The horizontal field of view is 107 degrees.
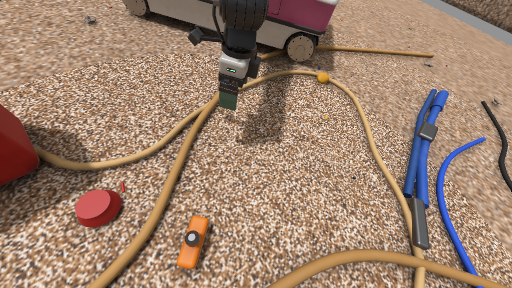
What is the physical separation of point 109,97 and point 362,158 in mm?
782

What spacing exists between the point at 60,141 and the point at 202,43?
1.946 feet

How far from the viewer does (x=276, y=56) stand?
0.846 m

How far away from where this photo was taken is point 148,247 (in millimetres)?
373

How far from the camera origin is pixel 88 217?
1.163 ft

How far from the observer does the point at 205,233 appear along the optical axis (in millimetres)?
384

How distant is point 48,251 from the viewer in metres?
0.345

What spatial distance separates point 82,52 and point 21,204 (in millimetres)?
527

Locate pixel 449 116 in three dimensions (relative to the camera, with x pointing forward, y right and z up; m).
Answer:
(0.806, 0.813, 0.116)

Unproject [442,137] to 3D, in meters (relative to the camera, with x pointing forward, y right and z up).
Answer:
(0.719, 0.699, 0.024)

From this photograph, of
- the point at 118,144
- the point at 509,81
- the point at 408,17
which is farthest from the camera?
the point at 408,17

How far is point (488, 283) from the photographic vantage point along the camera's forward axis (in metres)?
0.418

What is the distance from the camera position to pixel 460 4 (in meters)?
1.885

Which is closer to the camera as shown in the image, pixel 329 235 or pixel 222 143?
pixel 329 235

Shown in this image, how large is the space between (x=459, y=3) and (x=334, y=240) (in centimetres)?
282.6

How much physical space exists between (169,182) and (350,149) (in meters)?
0.528

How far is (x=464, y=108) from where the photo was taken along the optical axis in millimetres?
863

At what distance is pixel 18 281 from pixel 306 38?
980 millimetres

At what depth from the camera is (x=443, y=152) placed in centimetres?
67.2

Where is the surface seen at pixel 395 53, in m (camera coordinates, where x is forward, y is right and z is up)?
(1.042, 0.758, 0.492)

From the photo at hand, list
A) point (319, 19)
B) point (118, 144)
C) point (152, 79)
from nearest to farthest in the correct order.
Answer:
point (118, 144) → point (152, 79) → point (319, 19)

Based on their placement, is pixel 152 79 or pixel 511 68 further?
pixel 511 68

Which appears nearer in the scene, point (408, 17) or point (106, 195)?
point (106, 195)
